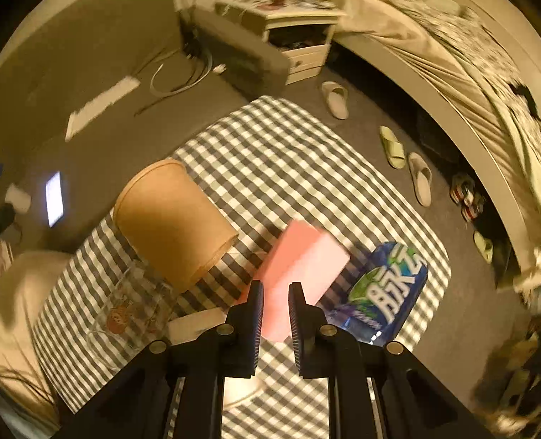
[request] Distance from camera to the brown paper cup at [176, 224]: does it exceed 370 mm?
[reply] no
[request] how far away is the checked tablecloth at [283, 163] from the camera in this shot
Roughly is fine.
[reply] I'd say 259 mm.
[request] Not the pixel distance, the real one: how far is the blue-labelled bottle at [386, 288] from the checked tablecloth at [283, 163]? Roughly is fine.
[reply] Around 179 mm, point to point.
